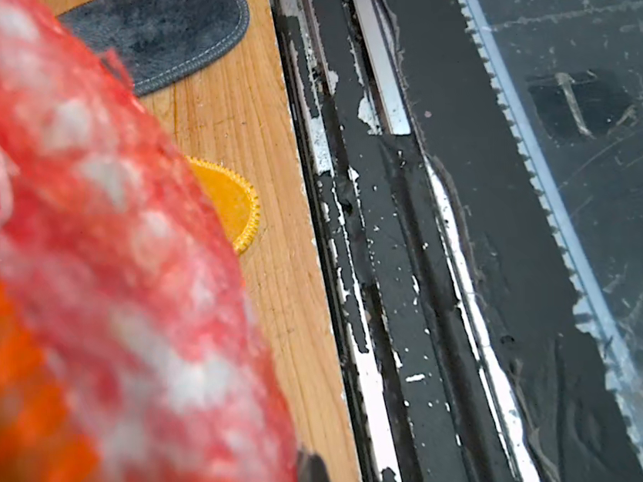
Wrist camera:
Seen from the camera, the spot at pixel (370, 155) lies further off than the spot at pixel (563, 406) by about 1.6 inches.
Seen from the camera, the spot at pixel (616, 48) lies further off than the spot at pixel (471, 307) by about 2.7 inches.
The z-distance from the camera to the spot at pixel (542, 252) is 11.2 inches.
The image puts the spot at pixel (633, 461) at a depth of 10.0 inches.
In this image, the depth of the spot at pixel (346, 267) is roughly 10.8 inches.
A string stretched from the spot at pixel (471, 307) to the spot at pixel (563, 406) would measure 2.1 inches.
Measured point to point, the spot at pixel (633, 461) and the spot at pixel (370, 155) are 7.0 inches apart.
